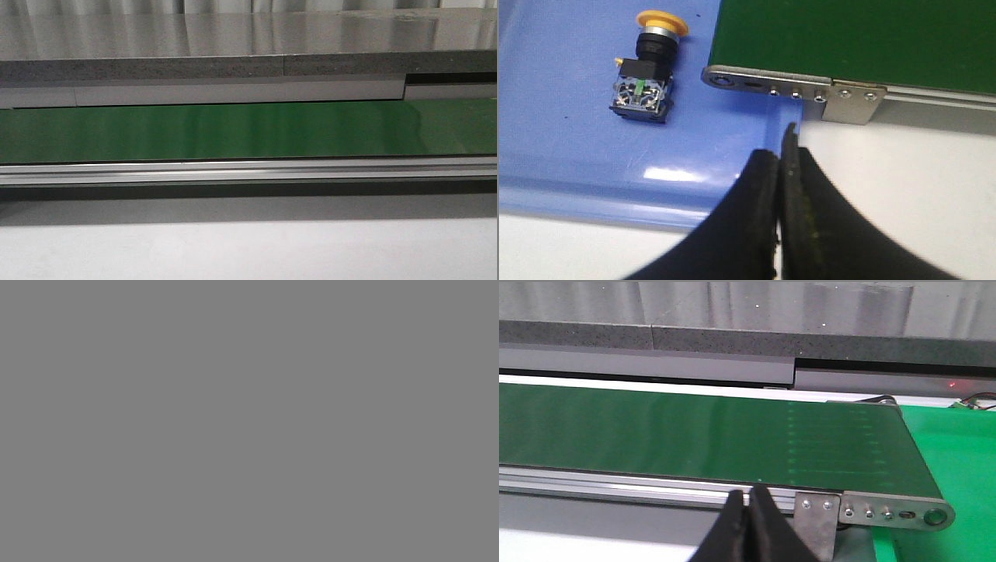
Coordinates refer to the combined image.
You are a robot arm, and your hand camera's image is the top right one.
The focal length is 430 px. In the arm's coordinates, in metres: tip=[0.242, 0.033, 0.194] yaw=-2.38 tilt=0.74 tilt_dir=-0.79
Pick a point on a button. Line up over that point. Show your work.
Button: pixel (646, 66)
Where the gripper would land: (771, 234)
Gap right in the picture ≈ -0.089 m
Gap up in the picture ≈ 0.105 m
Picture right, in the arm's axes = (cos(yaw), sin(yaw)) = (cos(-2.38), sin(-2.38)) = (-0.724, -0.690)
Picture up, in the arm's axes = (-sin(yaw), cos(yaw)) = (0.690, -0.724)
Move = gap right · picture right + gap up · picture up = -0.089 · (-0.724, -0.690) + 0.105 · (0.690, -0.724) = (0.137, -0.015) m
New position = tip + move = (0.242, 0.033) + (0.137, -0.015) = (0.379, 0.018) m
Distance to move = √(0.137² + (-0.015)²) = 0.138 m
Already lined up (within 0.02 m)? 0.138 ≥ 0.02, so no
